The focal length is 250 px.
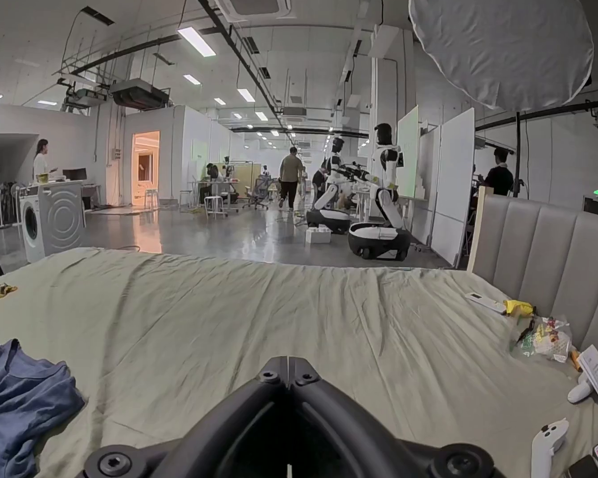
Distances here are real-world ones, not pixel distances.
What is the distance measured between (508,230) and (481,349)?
53.7 centimetres

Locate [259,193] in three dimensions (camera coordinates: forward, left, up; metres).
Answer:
(6.593, 1.051, 1.212)

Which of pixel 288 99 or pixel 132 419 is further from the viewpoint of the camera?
pixel 288 99

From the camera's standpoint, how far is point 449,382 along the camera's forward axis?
13.90 inches

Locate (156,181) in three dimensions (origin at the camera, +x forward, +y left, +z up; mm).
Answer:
(6420, 4083, 1701)

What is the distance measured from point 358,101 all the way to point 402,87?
1.574 m

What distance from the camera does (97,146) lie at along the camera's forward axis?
17.996 feet

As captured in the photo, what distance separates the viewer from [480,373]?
1.194 feet

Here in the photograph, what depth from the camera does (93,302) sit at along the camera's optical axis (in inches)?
20.12

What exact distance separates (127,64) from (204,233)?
19.781ft

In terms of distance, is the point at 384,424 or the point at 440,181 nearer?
the point at 384,424

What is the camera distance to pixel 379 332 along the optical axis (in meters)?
0.525

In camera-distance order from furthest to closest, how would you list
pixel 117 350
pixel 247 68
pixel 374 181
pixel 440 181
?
pixel 247 68 > pixel 440 181 > pixel 374 181 > pixel 117 350

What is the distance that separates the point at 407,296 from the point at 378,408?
0.459m

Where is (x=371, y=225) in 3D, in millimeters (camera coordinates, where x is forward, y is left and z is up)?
(2958, -869, 170)

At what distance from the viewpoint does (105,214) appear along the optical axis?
5.445 m

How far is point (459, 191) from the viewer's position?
2.410 m

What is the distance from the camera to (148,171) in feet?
20.865

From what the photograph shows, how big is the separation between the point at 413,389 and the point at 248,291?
0.503m

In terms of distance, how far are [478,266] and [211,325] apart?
40.69 inches

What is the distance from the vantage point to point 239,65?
5.856 meters

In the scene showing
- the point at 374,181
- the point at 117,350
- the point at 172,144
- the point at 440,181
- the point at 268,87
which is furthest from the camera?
the point at 268,87

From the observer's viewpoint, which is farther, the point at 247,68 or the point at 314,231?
the point at 247,68
